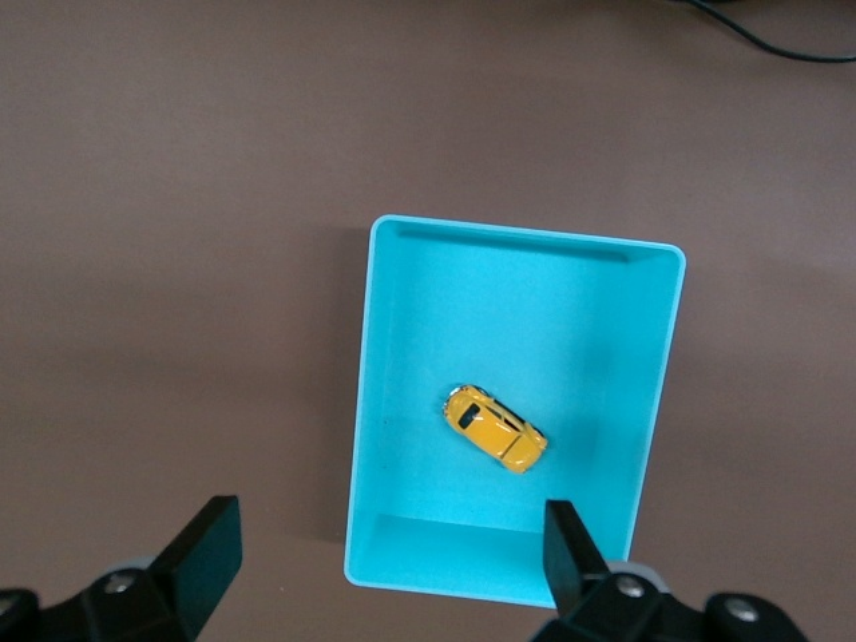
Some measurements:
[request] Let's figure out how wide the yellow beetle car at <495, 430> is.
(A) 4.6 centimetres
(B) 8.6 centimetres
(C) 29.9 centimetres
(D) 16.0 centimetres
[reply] A
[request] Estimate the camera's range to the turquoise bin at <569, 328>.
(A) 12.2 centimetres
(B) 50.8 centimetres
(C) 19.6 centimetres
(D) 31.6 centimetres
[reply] B
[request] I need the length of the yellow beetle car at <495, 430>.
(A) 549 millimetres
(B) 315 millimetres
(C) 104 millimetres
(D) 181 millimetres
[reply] C
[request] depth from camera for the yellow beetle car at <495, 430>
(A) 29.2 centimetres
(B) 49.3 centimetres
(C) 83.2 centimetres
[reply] B
